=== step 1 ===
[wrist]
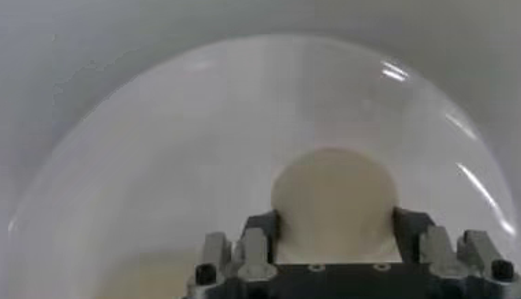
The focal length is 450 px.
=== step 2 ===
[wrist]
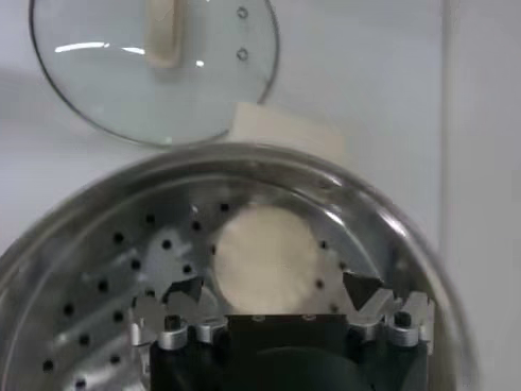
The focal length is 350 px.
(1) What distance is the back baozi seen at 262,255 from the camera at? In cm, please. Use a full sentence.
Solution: From where the picture was taken, the back baozi seen at 262,255 is about 24.1 cm away.
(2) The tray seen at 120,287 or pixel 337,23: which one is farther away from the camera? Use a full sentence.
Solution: Seen from the camera, of the tray seen at 120,287 and pixel 337,23 the further one is pixel 337,23.
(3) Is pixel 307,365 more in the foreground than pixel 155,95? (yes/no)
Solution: yes
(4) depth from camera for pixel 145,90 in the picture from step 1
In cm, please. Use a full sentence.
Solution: Pixel 145,90 in the picture from step 1 appears at a camera distance of 25.2 cm.
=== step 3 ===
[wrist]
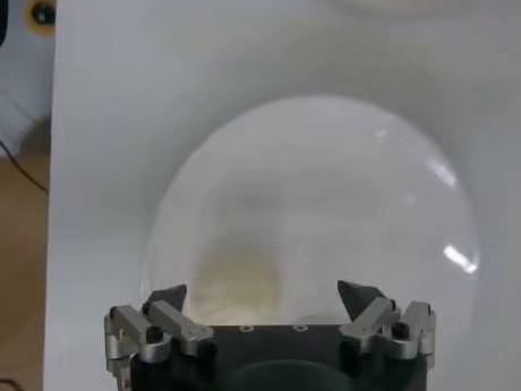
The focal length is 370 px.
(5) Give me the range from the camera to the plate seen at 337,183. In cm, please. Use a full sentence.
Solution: From the look of it, the plate seen at 337,183 is 34.9 cm from the camera.
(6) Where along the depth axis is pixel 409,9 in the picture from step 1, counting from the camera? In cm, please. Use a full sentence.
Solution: From the lens, pixel 409,9 in the picture from step 1 is about 27.2 cm away.
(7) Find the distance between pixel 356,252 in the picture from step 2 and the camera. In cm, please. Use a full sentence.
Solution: In camera coordinates, pixel 356,252 in the picture from step 2 has a depth of 25.8 cm.
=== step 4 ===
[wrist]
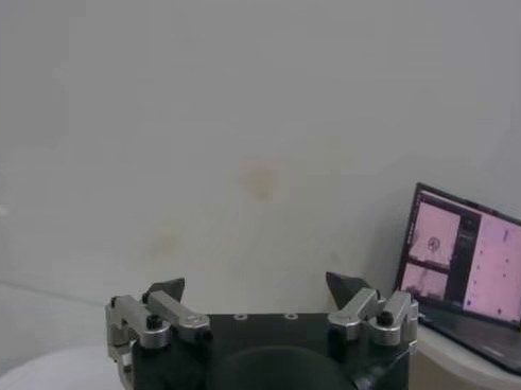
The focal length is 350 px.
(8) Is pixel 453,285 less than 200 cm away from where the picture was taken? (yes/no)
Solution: yes
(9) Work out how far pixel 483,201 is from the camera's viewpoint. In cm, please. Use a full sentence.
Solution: The camera is separated from pixel 483,201 by 89.1 cm.
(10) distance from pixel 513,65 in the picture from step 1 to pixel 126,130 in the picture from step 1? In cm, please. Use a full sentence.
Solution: Going straight from pixel 513,65 in the picture from step 1 to pixel 126,130 in the picture from step 1 covers 24.9 cm.
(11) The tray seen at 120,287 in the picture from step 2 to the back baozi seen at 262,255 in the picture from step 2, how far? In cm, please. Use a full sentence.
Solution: The tray seen at 120,287 in the picture from step 2 and the back baozi seen at 262,255 in the picture from step 2 are 10.0 cm apart.
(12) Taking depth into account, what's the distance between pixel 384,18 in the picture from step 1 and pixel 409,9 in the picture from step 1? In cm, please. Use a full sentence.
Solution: The real-world distance between pixel 384,18 in the picture from step 1 and pixel 409,9 in the picture from step 1 is approximately 1.7 cm.
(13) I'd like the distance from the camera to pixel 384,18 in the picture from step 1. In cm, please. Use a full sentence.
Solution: From where the picture was taken, pixel 384,18 in the picture from step 1 is about 27.2 cm away.
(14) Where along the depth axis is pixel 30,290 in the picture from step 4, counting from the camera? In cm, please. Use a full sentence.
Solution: Pixel 30,290 in the picture from step 4 sits 60.9 cm from the camera.
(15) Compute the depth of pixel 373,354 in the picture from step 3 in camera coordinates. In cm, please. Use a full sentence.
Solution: Relative to the camera, pixel 373,354 in the picture from step 3 sits at a depth of 15.1 cm.
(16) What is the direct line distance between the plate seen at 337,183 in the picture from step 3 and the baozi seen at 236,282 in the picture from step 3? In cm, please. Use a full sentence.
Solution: The 3D distance between the plate seen at 337,183 in the picture from step 3 and the baozi seen at 236,282 in the picture from step 3 comes to 13.0 cm.
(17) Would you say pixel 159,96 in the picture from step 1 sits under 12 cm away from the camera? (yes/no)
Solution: no
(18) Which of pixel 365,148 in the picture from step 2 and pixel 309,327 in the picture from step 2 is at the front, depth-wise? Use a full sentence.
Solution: Looking at pixel 365,148 in the picture from step 2 and pixel 309,327 in the picture from step 2, the camera sits closer to pixel 309,327 in the picture from step 2.
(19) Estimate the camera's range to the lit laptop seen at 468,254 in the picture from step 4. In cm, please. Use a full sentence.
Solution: The lit laptop seen at 468,254 in the picture from step 4 lies at roughly 79.5 cm from the camera.
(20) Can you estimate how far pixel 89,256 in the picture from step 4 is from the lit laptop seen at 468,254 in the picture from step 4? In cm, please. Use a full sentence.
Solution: Taking depth into account, the lit laptop seen at 468,254 in the picture from step 4 and pixel 89,256 in the picture from step 4 are 80.0 cm apart.
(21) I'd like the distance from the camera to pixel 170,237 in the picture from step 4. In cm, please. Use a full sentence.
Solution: From the look of it, pixel 170,237 in the picture from step 4 is 68.2 cm from the camera.
